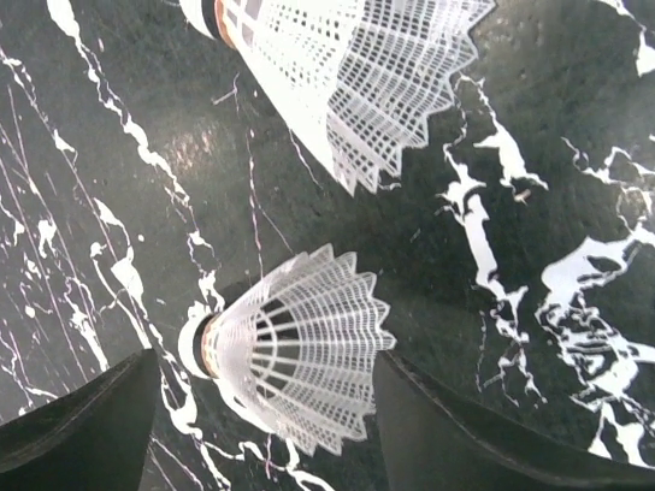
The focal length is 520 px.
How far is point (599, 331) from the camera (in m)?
0.15
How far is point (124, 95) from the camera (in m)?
0.19
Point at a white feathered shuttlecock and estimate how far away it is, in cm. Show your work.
Pixel: (285, 349)
Endpoints: (257, 283), (352, 440)
Apparent span = √((352 − 257)² + (440 − 283)²) = 184 px
Real span ≈ 7.1 cm
Depth = focal length × real span ÷ apparent span = 520 × 7.1 ÷ 184 = 20.1 cm
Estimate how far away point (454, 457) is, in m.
0.08
